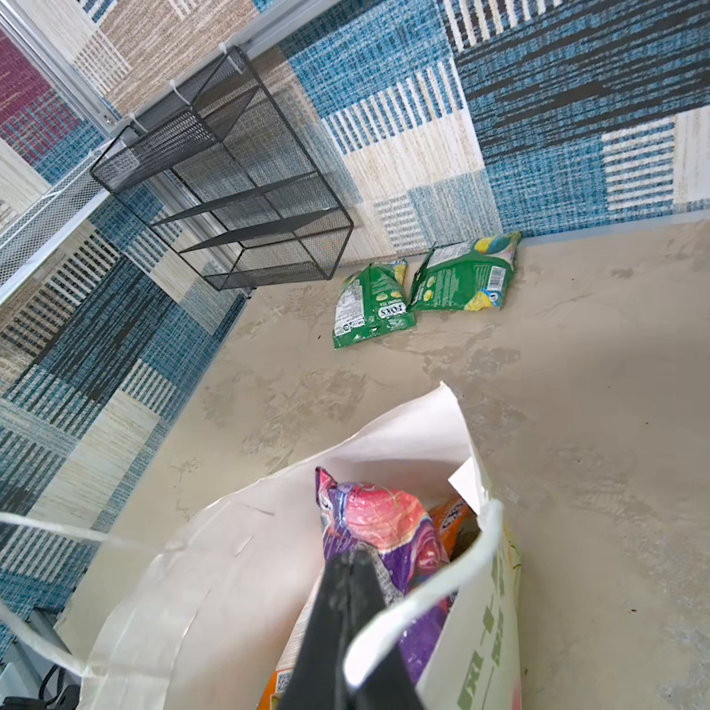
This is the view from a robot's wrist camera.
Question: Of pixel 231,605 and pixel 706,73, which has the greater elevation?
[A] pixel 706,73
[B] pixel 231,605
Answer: B

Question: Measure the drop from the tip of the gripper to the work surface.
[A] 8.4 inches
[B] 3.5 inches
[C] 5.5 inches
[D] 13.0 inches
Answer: D

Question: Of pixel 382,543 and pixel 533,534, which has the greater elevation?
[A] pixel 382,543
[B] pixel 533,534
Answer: A

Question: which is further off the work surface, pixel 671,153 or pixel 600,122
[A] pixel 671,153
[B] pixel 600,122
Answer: B

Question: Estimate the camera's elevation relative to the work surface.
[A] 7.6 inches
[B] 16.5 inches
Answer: B

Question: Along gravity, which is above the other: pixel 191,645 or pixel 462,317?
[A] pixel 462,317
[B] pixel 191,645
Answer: B

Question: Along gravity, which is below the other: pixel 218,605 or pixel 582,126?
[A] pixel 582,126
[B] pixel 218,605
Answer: A

